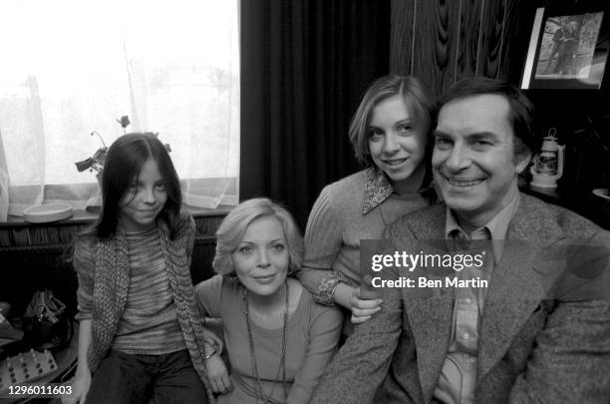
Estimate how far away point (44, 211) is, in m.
2.160
